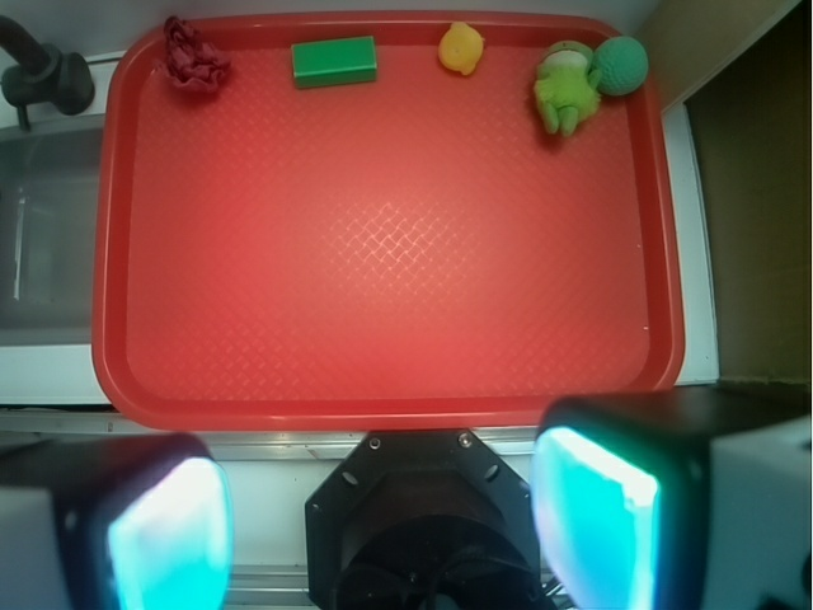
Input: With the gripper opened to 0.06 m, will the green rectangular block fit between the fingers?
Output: Yes
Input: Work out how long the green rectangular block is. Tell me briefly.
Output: Somewhere around 0.061 m.
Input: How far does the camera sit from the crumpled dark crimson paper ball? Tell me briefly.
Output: About 0.286 m.
